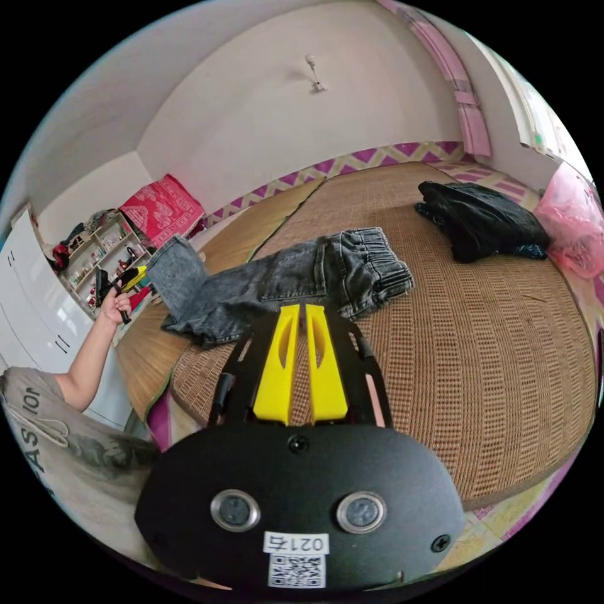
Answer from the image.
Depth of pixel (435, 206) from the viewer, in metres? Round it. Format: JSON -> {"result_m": 0.32}
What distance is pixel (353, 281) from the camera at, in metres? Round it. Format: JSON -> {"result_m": 0.28}
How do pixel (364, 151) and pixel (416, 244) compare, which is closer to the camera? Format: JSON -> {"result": "pixel (416, 244)"}
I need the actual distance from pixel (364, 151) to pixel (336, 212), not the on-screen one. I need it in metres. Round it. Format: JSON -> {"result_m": 1.11}
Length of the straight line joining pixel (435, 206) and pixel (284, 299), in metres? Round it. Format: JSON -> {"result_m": 0.42}
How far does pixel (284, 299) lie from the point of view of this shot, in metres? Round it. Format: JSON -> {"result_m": 0.34}
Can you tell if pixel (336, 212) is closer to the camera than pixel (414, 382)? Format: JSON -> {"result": false}
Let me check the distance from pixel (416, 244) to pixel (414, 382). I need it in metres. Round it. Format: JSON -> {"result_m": 0.30}
